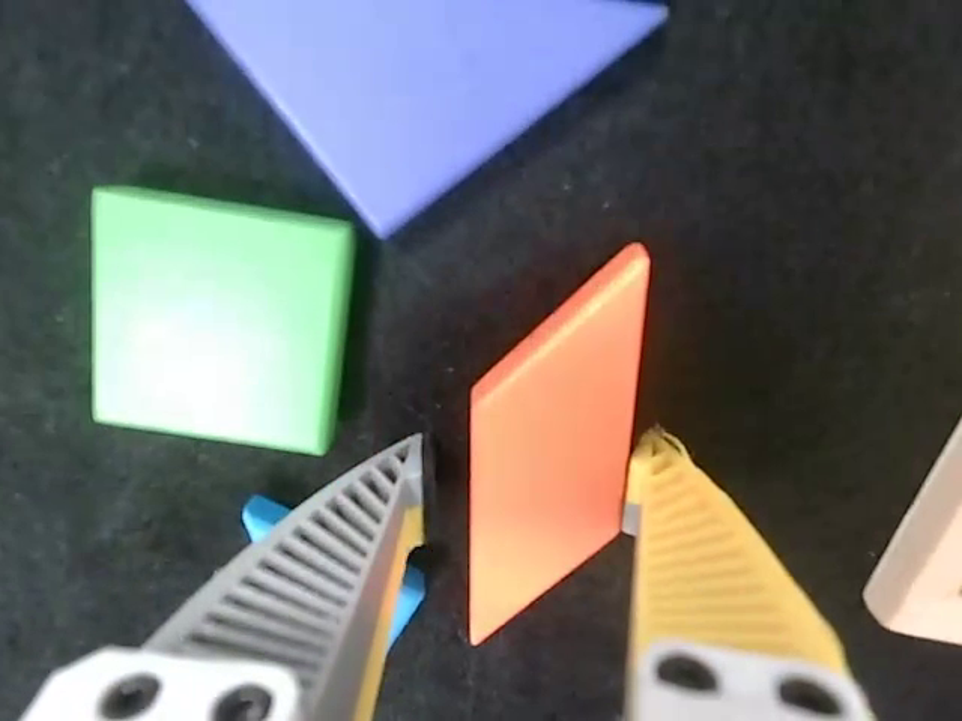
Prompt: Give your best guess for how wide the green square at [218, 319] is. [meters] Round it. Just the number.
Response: 0.04

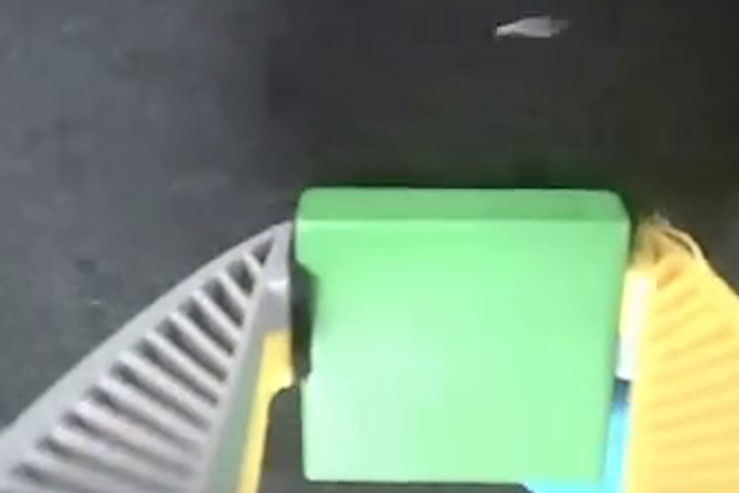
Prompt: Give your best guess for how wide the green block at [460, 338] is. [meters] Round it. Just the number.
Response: 0.03

